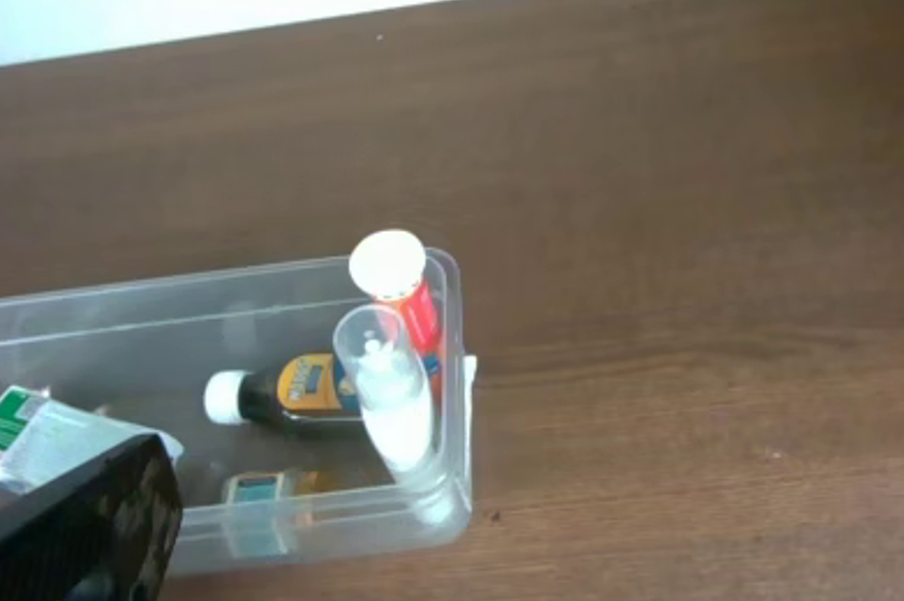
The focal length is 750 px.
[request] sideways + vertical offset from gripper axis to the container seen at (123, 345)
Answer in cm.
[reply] To center the container seen at (123, 345) on the tool axis, the gripper moves 24.3 cm to the left and 18.7 cm down.
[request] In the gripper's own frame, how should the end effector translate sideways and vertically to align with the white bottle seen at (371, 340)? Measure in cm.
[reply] Move 7.0 cm to the left and 11.0 cm down.
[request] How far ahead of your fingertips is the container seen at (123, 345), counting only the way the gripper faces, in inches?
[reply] Looks like 11.3 in.
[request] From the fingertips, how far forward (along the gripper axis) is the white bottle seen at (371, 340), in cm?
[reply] 18.6 cm from the fingertips.
